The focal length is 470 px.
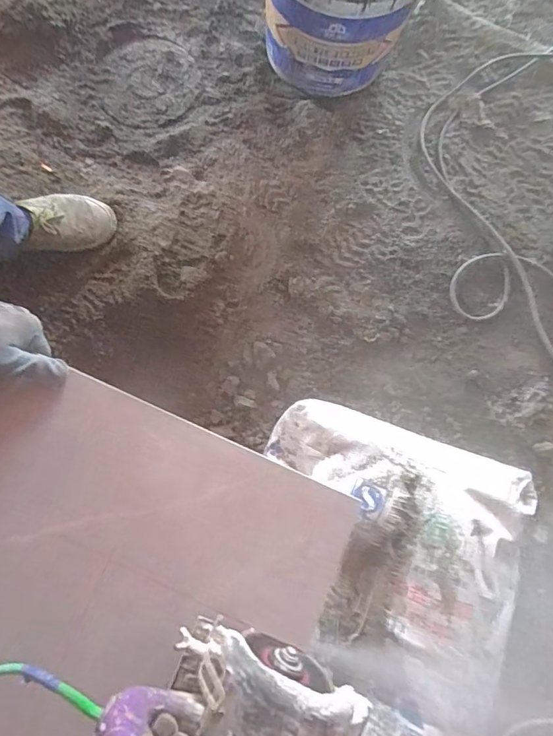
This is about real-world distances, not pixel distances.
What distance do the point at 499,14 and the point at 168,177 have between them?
32.77 inches

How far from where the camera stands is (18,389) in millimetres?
489

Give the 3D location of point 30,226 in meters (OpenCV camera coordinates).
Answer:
(-0.413, -0.238, 0.741)

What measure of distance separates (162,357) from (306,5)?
0.645 metres

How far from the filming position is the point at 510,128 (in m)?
0.959

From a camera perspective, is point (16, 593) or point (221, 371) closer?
point (16, 593)

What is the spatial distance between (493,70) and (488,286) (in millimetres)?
485

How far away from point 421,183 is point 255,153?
13.58 inches

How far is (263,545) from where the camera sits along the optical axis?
1.601ft

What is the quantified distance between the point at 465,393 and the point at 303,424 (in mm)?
348

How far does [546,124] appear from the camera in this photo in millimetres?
965

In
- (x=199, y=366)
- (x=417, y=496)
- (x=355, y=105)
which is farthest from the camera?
(x=355, y=105)

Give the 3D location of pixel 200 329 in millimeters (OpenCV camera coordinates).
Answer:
(-139, -75, 836)

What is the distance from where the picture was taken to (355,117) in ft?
3.052

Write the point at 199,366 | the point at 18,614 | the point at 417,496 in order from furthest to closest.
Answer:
the point at 199,366, the point at 417,496, the point at 18,614

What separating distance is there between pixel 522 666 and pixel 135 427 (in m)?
0.817

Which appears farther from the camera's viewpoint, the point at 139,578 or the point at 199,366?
the point at 199,366

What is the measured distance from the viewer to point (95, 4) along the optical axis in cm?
95.2

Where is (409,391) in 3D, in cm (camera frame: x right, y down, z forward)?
(24.6, 3.7, 89.4)

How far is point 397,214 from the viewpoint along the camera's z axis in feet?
3.023

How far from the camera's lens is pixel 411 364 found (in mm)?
899

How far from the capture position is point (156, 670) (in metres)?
0.461
